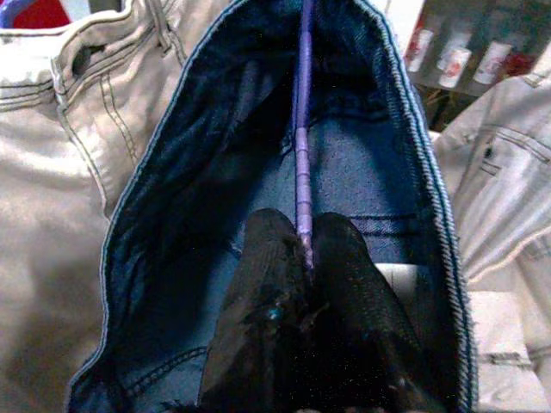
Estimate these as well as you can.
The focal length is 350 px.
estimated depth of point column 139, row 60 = 0.24 metres
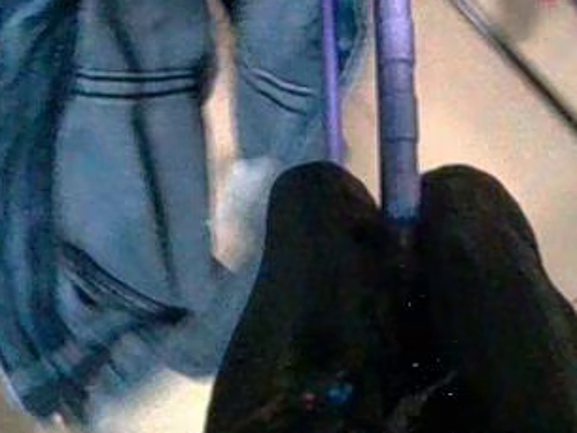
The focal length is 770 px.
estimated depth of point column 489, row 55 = 0.86 metres
